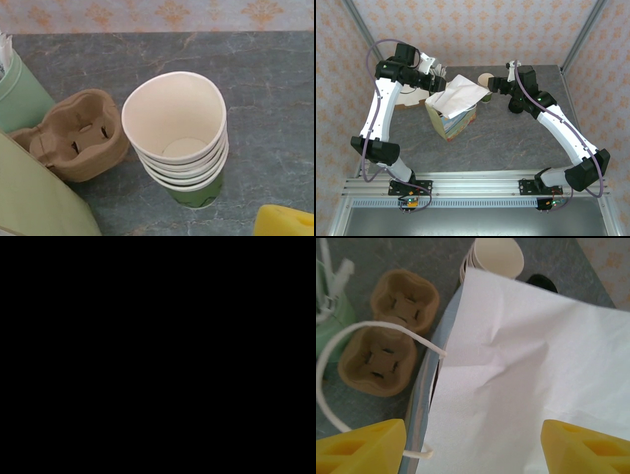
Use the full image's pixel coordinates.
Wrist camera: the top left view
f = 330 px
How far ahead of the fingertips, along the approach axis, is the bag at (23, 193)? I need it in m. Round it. Approx. 0.13 m.
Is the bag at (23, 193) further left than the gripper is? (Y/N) Y.
